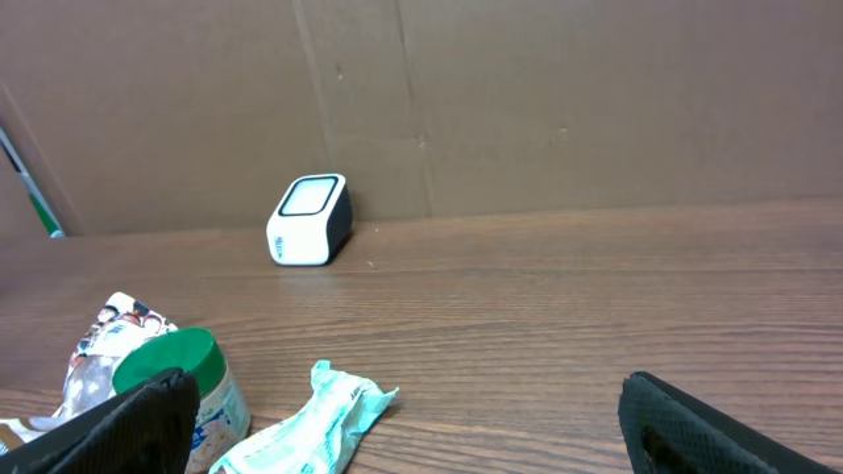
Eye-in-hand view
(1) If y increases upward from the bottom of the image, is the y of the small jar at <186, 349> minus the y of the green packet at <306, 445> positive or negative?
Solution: positive
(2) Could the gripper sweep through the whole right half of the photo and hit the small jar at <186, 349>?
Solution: no
